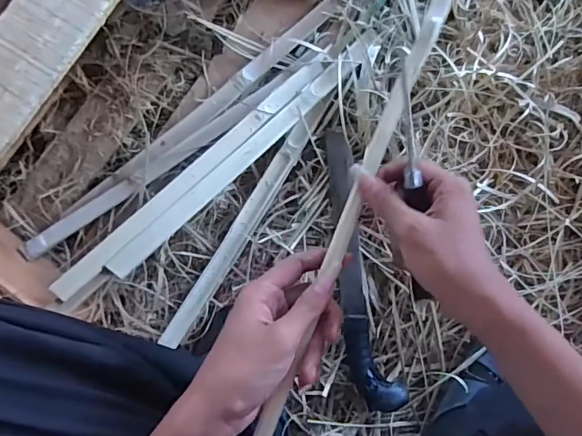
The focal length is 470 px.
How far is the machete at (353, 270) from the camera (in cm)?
64.1
